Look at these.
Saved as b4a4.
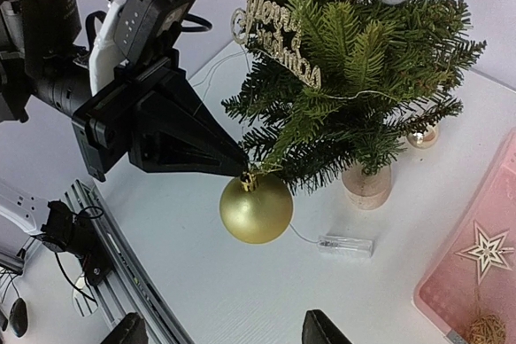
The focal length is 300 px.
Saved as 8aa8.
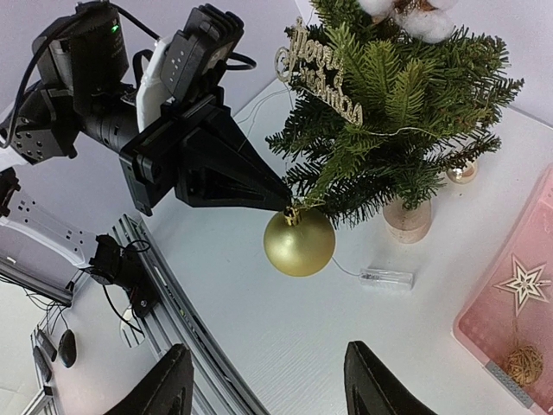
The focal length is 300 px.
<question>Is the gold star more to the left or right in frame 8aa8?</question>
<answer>Right</answer>
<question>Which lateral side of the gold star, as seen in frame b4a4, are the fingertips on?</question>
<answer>Left</answer>
